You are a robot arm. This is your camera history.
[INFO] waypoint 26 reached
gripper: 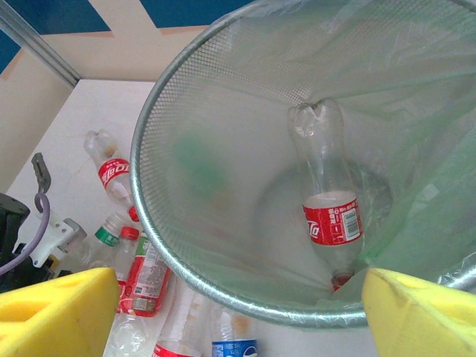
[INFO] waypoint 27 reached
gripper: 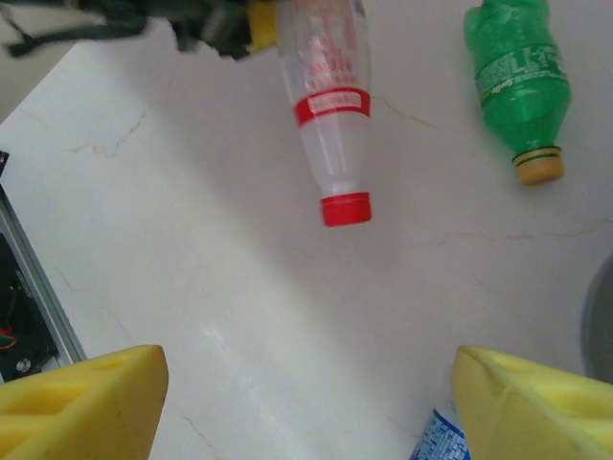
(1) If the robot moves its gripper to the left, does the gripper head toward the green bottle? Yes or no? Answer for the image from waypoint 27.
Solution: no
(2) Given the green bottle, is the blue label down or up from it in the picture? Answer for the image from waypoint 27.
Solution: down
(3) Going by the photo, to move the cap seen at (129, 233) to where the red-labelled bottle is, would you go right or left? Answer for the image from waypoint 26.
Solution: right
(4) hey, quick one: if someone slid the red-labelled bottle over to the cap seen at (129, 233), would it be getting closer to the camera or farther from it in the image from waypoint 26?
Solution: farther
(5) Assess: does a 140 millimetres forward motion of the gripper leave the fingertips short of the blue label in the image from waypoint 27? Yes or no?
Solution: no
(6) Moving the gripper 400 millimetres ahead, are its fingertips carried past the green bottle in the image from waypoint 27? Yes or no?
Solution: yes
